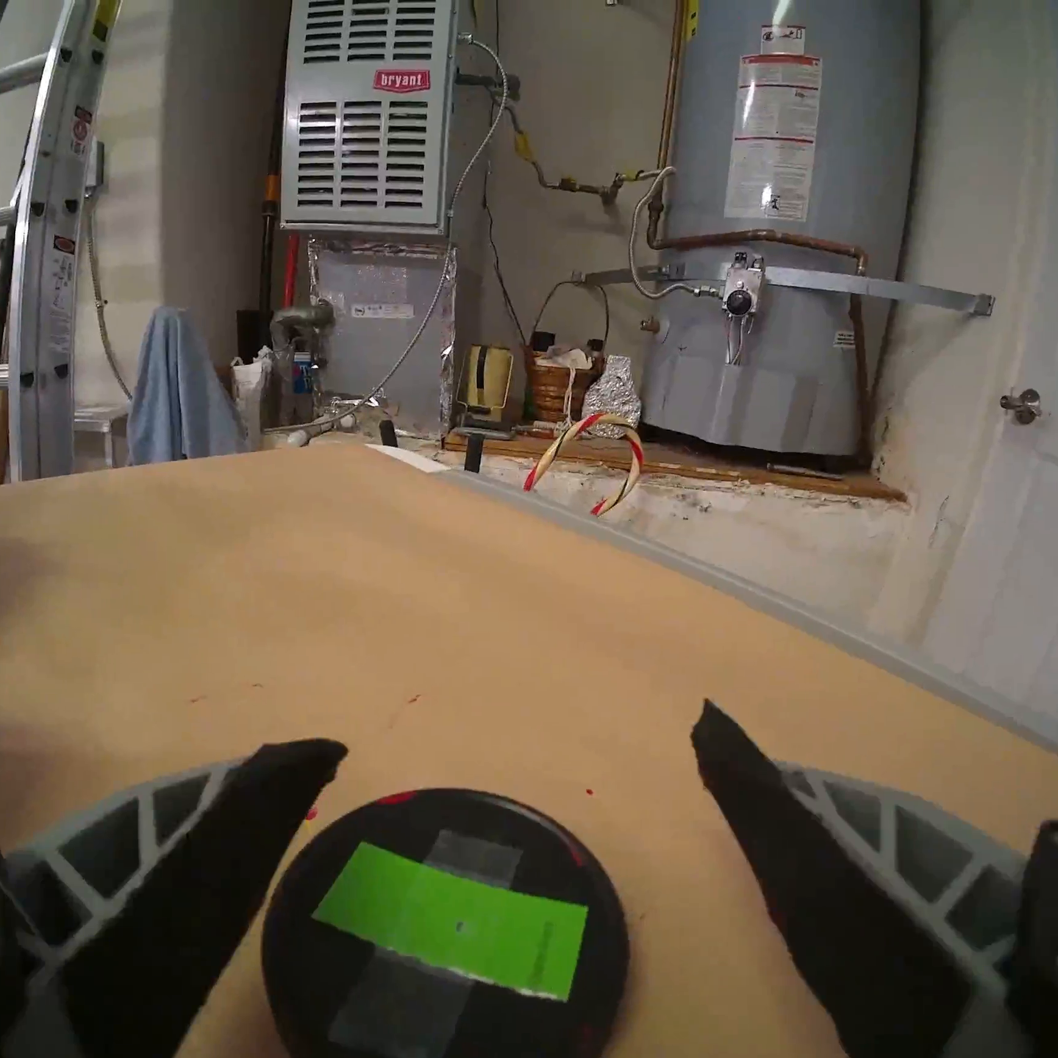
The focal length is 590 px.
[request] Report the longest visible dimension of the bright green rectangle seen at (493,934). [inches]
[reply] around 2.0 in
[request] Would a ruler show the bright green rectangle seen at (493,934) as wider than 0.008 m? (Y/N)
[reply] Y
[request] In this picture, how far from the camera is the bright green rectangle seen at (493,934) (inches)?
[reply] The camera is 4.4 in from the bright green rectangle seen at (493,934).
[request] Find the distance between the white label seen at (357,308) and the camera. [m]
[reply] The camera is 1.402 m from the white label seen at (357,308).
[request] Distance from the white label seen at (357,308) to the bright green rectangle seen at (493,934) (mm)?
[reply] Around 1547 mm, point to point.
